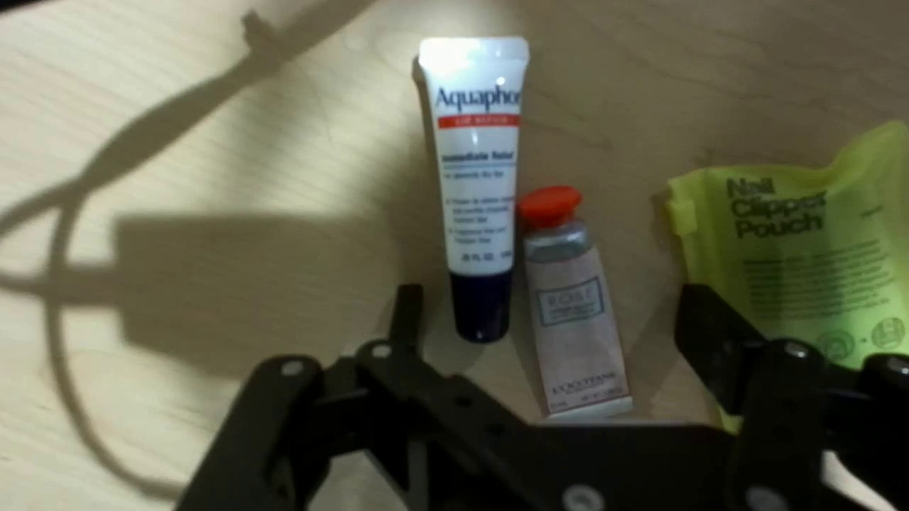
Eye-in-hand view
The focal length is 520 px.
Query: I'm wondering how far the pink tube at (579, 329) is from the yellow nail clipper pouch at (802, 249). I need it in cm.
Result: I get 6.5 centimetres.
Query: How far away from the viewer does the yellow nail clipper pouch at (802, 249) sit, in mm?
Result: Roughly 145 millimetres from the viewpoint.
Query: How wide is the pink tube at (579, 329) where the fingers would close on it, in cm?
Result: Approximately 2.3 centimetres.
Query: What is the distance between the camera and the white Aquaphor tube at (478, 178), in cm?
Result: Approximately 13.8 centimetres.
